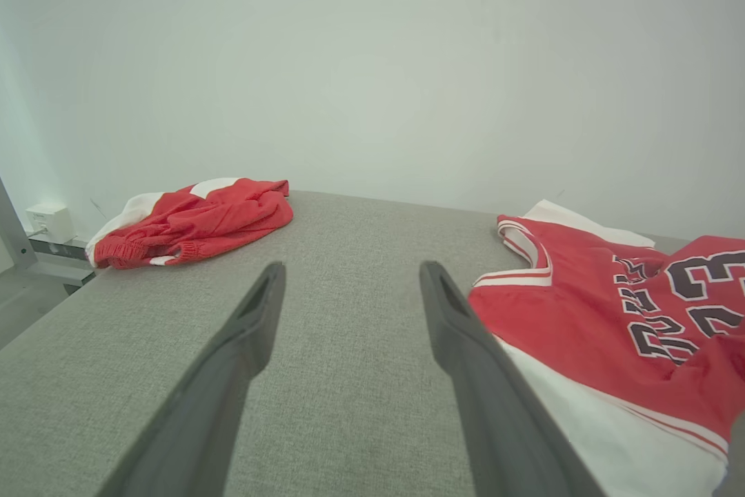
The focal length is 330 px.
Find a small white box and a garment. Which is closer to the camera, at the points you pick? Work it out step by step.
Small white box: at (49, 215), depth ≈ 76.8 cm
Garment: at (178, 226), depth ≈ 31.7 cm
Depths: 31.7 < 76.8
Answer: garment
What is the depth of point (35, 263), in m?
0.731
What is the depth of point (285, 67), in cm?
58.8
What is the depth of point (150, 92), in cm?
64.3
